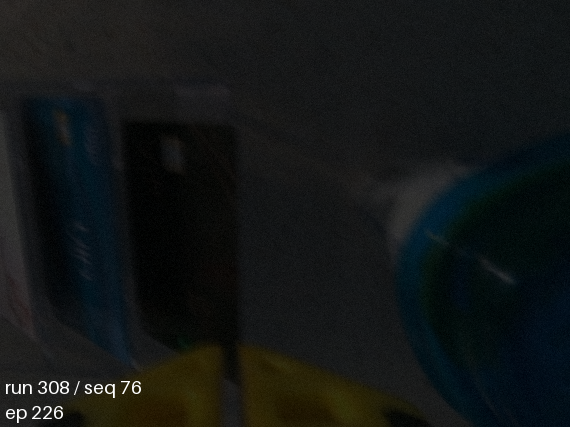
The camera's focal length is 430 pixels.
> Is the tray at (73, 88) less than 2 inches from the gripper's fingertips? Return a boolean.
False
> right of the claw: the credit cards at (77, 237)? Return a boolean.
False
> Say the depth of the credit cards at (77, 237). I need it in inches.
5.9
